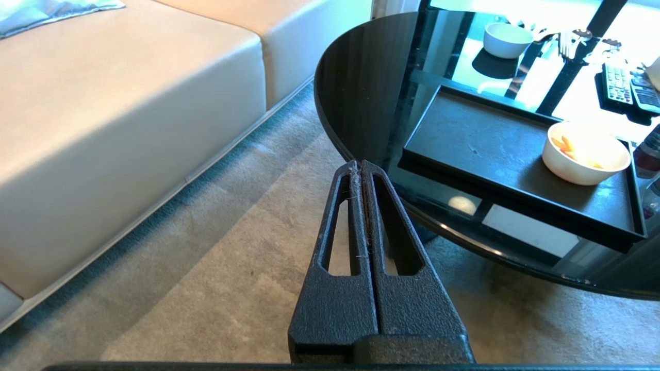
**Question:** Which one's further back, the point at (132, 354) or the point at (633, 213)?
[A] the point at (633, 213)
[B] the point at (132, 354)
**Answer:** [B]

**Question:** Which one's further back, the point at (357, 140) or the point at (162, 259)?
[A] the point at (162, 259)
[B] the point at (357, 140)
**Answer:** [A]

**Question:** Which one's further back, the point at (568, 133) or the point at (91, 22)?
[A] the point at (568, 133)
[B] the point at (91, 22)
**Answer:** [B]

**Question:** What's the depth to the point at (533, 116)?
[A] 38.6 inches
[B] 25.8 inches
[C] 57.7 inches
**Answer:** [B]

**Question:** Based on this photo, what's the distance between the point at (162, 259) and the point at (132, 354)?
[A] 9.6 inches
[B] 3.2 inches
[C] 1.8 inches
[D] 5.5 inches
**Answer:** [A]

